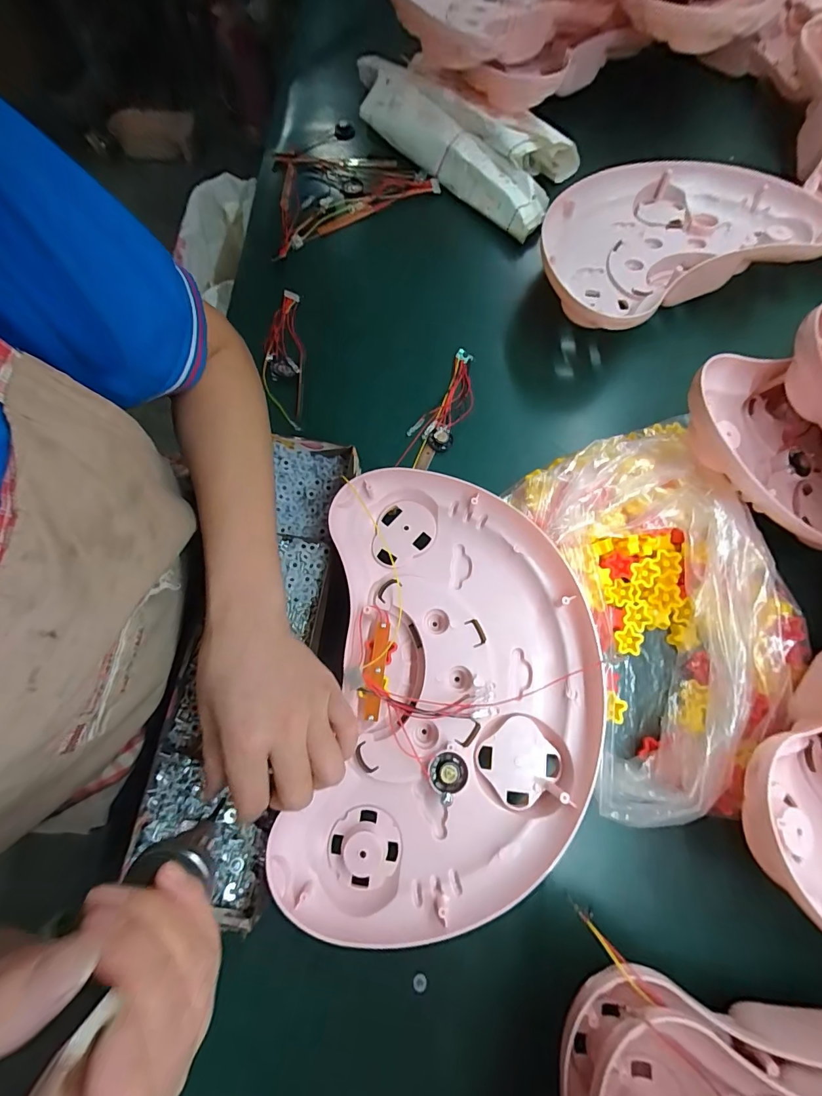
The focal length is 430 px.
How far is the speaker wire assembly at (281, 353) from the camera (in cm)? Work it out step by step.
Endpoints: (290, 291), (282, 417)
Real size: about 14.3 cm
Size in the image = sqrt((290 - 282)^2 + (417 - 291)^2) = 126 px
Depth = focal length * real size / size in the image = 430 * 14.3 / 126 = 48.8 cm
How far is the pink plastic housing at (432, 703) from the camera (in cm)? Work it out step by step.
Endpoints: (468, 482), (383, 951)
Real size: about 38.5 cm
Size in the image = sqrt((468 - 383)^2 + (951 - 482)^2) = 477 px
Depth = focal length * real size / size in the image = 430 * 38.5 / 477 = 34.7 cm
